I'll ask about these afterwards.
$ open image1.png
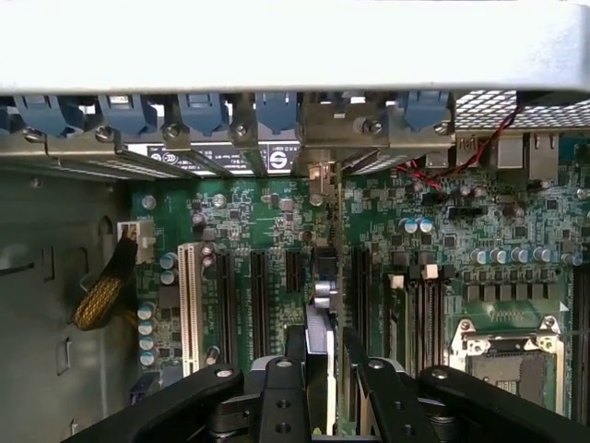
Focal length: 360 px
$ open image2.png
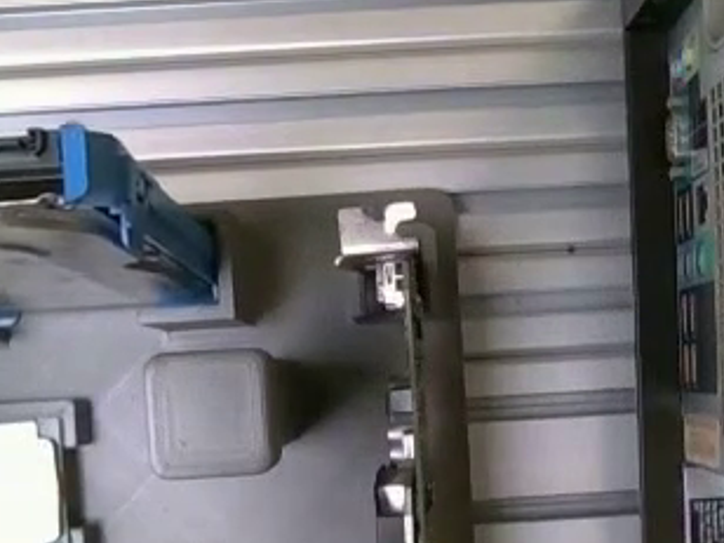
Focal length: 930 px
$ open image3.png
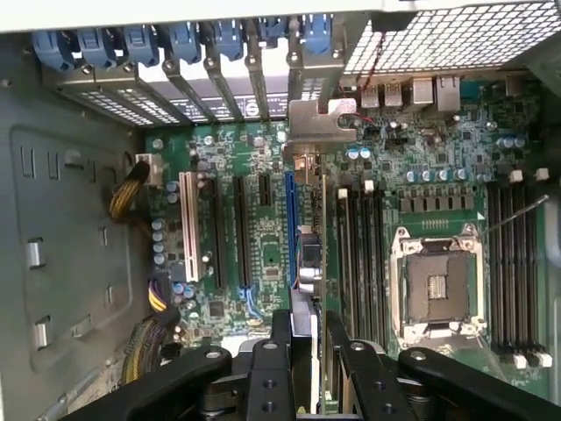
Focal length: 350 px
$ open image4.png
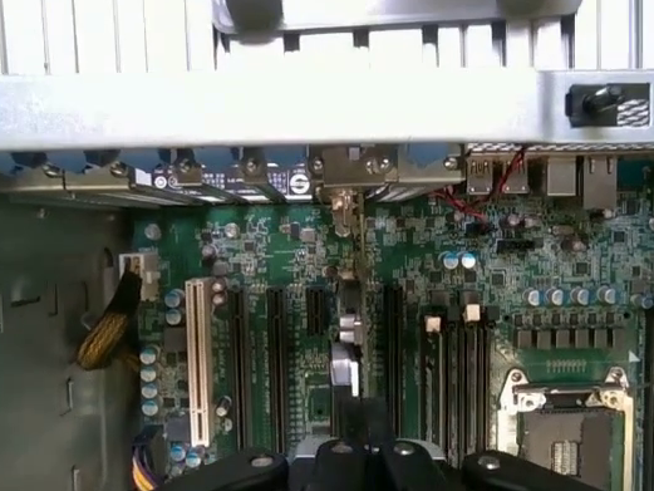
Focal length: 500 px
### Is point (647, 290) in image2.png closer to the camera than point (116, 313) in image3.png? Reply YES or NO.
NO

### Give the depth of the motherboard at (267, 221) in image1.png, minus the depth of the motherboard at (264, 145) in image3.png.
-5.8cm

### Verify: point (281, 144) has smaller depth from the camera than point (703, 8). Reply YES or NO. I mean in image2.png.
NO

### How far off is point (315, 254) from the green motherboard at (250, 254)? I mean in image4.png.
About 3.4cm

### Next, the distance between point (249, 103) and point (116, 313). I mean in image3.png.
About 16.8cm

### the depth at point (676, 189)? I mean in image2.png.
About 33.6cm

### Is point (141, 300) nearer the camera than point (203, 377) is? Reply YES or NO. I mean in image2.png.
NO

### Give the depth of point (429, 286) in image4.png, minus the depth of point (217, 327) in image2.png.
-8.1cm

